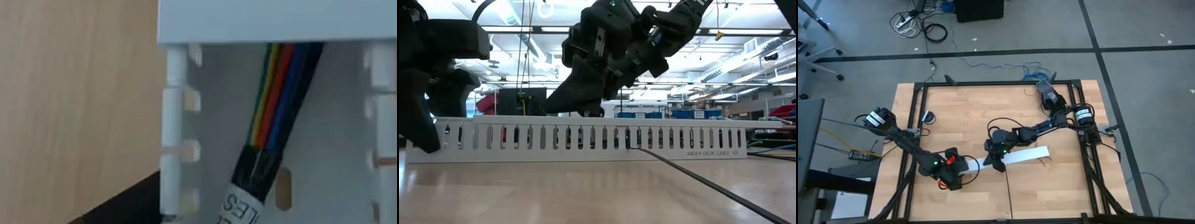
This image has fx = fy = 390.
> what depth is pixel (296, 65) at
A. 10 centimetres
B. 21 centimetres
A
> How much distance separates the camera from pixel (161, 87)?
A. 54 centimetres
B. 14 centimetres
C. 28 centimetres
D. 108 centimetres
B
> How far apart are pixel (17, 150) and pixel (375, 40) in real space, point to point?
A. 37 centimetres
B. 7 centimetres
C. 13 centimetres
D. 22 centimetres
C
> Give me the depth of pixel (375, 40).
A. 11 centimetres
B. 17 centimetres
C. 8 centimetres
C
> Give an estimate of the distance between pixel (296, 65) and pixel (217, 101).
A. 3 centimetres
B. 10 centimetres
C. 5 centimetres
A
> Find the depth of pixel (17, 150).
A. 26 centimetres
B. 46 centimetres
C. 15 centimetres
C
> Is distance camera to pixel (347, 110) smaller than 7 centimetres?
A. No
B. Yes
A
